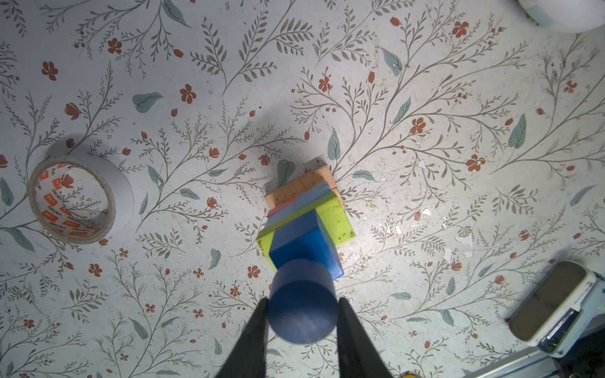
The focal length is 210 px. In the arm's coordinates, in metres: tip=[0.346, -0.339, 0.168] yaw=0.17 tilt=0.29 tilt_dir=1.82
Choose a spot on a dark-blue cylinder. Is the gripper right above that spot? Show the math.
Dark-blue cylinder: pixel (302, 294)
Spot straight below the gripper: (301, 312)
Gap right in the picture ≈ 0.001 m
Gap up in the picture ≈ 0.011 m
Picture right, in the arm's axes = (cos(yaw), sin(yaw)) = (cos(0.17), sin(0.17)) = (0.986, 0.169)
Picture up, in the arm's axes = (-sin(yaw), cos(yaw)) = (-0.169, 0.986)
Move = gap right * picture right + gap up * picture up = 0.001 * (0.986, 0.169) + 0.011 * (-0.169, 0.986) = (-0.001, 0.011) m
Target = tip + move = (0.346, -0.339) + (-0.001, 0.011) = (0.345, -0.328) m
Distance to move = sqrt((-0.001)^2 + 0.011^2) = 0.011 m
Lined up (within 0.02 m)? 0.011 < 0.02, so yes
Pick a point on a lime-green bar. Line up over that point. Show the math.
Lime-green bar: pixel (337, 219)
Spot straight below the gripper: (301, 312)
Gap right in the picture ≈ 0.022 m
Gap up in the picture ≈ 0.025 m
Picture right, in the arm's axes = (cos(yaw), sin(yaw)) = (cos(0.17), sin(0.17)) = (0.986, 0.169)
Picture up, in the arm's axes = (-sin(yaw), cos(yaw)) = (-0.169, 0.986)
Move = gap right * picture right + gap up * picture up = 0.022 * (0.986, 0.169) + 0.025 * (-0.169, 0.986) = (0.017, 0.028) m
Target = tip + move = (0.346, -0.339) + (0.017, 0.028) = (0.363, -0.311) m
Distance to move = sqrt(0.017^2 + 0.028^2) = 0.033 m
Lined up already (within 0.02 m)? 0.033 >= 0.02, so no
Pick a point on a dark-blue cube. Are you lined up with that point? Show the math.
Dark-blue cube: pixel (304, 249)
Spot straight below the gripper: (301, 312)
Gap right in the picture ≈ 0.001 m
Gap up in the picture ≈ 0.019 m
Picture right, in the arm's axes = (cos(yaw), sin(yaw)) = (cos(0.17), sin(0.17)) = (0.986, 0.169)
Picture up, in the arm's axes = (-sin(yaw), cos(yaw)) = (-0.169, 0.986)
Move = gap right * picture right + gap up * picture up = 0.001 * (0.986, 0.169) + 0.019 * (-0.169, 0.986) = (-0.002, 0.019) m
Target = tip + move = (0.346, -0.339) + (-0.002, 0.019) = (0.344, -0.320) m
Distance to move = sqrt((-0.002)^2 + 0.019^2) = 0.019 m
Lined up (within 0.02 m)? 0.019 < 0.02, so yes
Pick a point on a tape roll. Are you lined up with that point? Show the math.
Tape roll: pixel (75, 199)
Spot straight below the gripper: (301, 312)
Gap right in the picture ≈ -0.267 m
Gap up in the picture ≈ 0.013 m
Picture right, in the arm's axes = (cos(yaw), sin(yaw)) = (cos(0.17), sin(0.17)) = (0.986, 0.169)
Picture up, in the arm's axes = (-sin(yaw), cos(yaw)) = (-0.169, 0.986)
Move = gap right * picture right + gap up * picture up = -0.267 * (0.986, 0.169) + 0.013 * (-0.169, 0.986) = (-0.265, -0.032) m
Target = tip + move = (0.346, -0.339) + (-0.265, -0.032) = (0.081, -0.371) m
Distance to move = sqrt((-0.265)^2 + (-0.032)^2) = 0.267 m
Lined up (within 0.02 m)? 0.267 >= 0.02, so no
